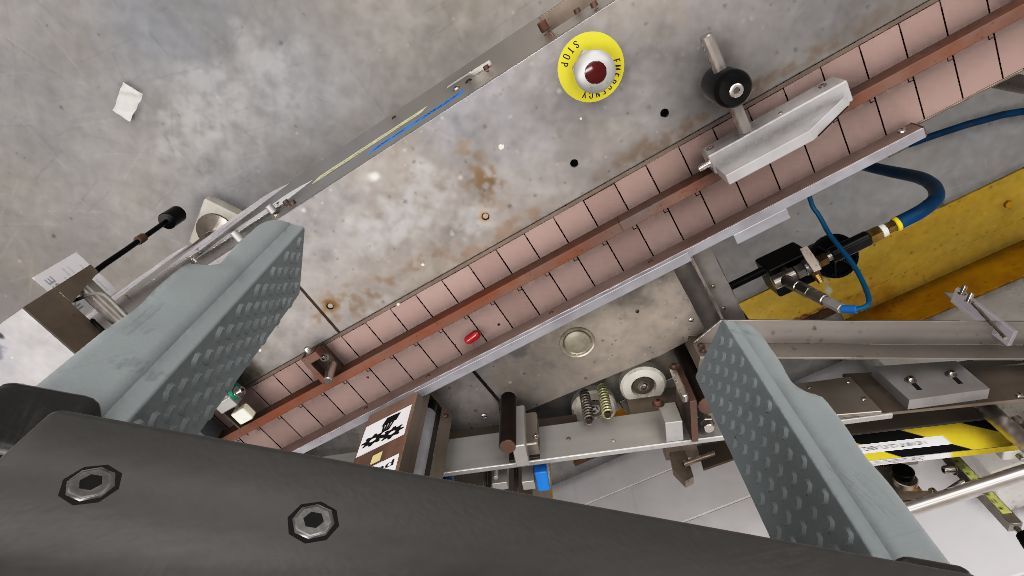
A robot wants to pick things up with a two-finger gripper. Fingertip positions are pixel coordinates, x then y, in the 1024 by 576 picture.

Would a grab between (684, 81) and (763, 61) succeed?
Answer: Yes

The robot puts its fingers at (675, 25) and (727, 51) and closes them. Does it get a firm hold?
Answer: No

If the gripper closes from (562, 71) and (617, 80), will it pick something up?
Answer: Yes

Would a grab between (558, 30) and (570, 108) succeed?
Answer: No

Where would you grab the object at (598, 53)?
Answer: [[570, 91], [613, 43]]

